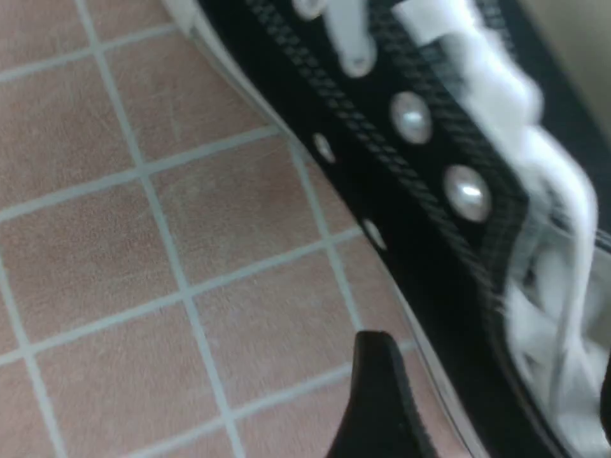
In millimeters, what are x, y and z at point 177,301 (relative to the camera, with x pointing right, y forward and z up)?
(-40, 176, -22)

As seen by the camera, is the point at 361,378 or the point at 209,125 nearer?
the point at 361,378

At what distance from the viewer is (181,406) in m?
0.173

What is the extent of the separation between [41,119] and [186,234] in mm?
57

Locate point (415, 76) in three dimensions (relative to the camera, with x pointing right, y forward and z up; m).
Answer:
(0.019, 0.103, 0.027)

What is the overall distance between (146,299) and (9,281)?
0.131 ft

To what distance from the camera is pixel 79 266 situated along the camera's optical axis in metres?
0.173

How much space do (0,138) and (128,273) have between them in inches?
2.23

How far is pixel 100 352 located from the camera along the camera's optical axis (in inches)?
6.72

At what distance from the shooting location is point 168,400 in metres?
0.172

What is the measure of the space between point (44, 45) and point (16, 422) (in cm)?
11.5

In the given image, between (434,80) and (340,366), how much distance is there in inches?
4.22

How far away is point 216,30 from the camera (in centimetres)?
14.5

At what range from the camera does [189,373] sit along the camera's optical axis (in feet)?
0.572

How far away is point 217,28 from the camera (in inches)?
5.68

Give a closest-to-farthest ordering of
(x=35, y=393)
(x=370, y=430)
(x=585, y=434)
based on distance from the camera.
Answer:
(x=370, y=430), (x=585, y=434), (x=35, y=393)

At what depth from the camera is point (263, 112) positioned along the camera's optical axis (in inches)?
7.34

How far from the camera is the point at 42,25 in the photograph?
18.0 centimetres

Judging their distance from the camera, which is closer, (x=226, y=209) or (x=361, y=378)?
(x=361, y=378)

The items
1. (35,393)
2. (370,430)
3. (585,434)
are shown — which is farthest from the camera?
(35,393)

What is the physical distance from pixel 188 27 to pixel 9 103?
60 mm

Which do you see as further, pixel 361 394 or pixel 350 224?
pixel 350 224

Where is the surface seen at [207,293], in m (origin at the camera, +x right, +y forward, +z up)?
(-0.031, 0.178, -0.020)
